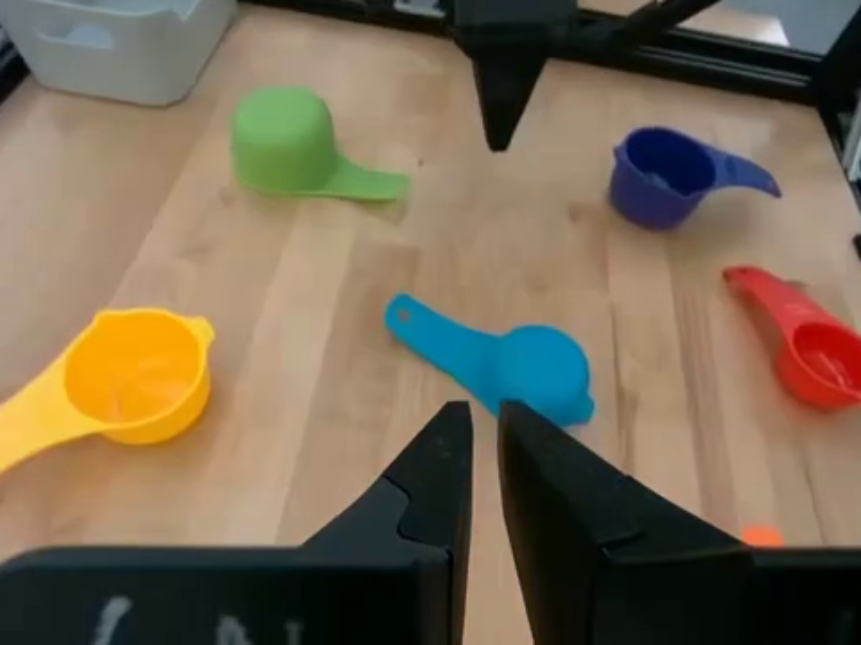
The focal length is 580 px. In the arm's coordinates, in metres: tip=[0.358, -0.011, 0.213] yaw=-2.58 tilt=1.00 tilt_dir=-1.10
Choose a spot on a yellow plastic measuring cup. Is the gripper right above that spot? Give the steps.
Yellow plastic measuring cup: at (124, 386)
Where the gripper would land: (391, 632)
Gap right in the image: about -0.158 m
Gap up in the image: about 0.121 m
Image right, in the arm's axes = (cos(yaw), sin(yaw)) = (cos(-2.58), sin(-2.58)) = (-0.846, -0.533)
Image up, in the arm's axes = (-sin(yaw), cos(yaw)) = (0.533, -0.846)
Move = gap right * image right + gap up * image up = -0.158 * (-0.846, -0.533) + 0.121 * (0.533, -0.846) = (0.198, -0.018) m
Goal = tip + move = (0.358, -0.011) + (0.198, -0.018) = (0.556, -0.029) m
Distance to move = sqrt(0.198^2 + (-0.018)^2) = 0.199 m
Lined up (within 0.02 m)? 0.199 >= 0.02, so no
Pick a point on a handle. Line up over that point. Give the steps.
Handle: at (36, 421)
Where the gripper would land: (391, 632)
Gap right in the image: about -0.179 m
Gap up in the image: about 0.081 m
Image right, in the arm's axes = (cos(yaw), sin(yaw)) = (cos(-2.58), sin(-2.58)) = (-0.846, -0.533)
Image up, in the arm's axes = (-sin(yaw), cos(yaw)) = (0.533, -0.846)
Move = gap right * image right + gap up * image up = -0.179 * (-0.846, -0.533) + 0.081 * (0.533, -0.846) = (0.195, 0.027) m
Goal = tip + move = (0.358, -0.011) + (0.195, 0.027) = (0.553, 0.016) m
Distance to move = sqrt(0.195^2 + 0.027^2) = 0.197 m
Lined up before the move (within 0.02 m)? 0.197 >= 0.02, so no
